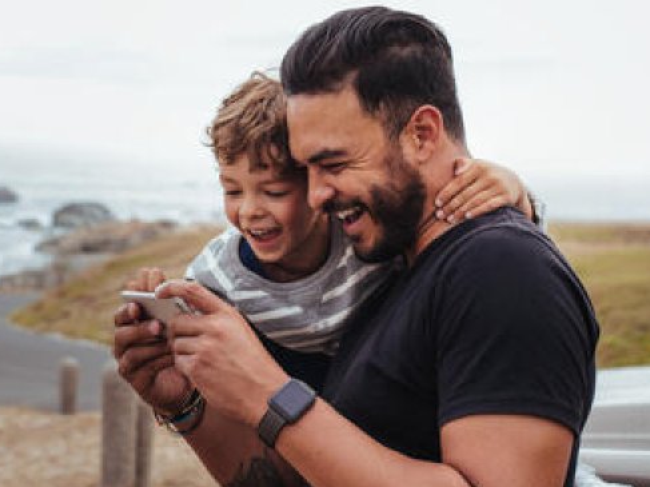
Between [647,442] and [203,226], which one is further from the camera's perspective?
[203,226]

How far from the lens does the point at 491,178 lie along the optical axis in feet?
6.70

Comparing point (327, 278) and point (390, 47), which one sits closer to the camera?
point (390, 47)

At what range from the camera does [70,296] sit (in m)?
36.5

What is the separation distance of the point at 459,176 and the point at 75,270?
51.0m

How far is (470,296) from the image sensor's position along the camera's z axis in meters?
1.78

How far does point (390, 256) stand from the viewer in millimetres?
2117

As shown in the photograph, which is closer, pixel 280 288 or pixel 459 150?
pixel 459 150

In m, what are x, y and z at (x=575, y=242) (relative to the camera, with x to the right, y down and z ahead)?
(7.33, -0.03, 37.14)

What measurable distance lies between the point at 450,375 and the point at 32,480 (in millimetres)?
8461

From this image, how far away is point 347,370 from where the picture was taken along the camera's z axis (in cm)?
204

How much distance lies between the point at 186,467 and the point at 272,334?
831 cm

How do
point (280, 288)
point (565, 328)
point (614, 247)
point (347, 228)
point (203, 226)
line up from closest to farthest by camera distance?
point (565, 328) < point (347, 228) < point (280, 288) < point (614, 247) < point (203, 226)

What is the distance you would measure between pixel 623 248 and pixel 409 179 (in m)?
30.6

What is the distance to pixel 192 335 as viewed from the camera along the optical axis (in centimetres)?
203

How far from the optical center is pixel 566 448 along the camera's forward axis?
1.77m

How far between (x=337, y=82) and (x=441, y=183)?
0.24 metres

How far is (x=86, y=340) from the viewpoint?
92.6 feet

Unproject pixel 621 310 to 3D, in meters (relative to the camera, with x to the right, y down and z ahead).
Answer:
(4.85, 1.10, 20.81)

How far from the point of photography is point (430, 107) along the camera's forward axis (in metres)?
2.04

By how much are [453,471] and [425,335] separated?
211 millimetres

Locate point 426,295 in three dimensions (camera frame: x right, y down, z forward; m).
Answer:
(0.15, 0.08, 1.87)

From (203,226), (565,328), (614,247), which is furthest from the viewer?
(203,226)
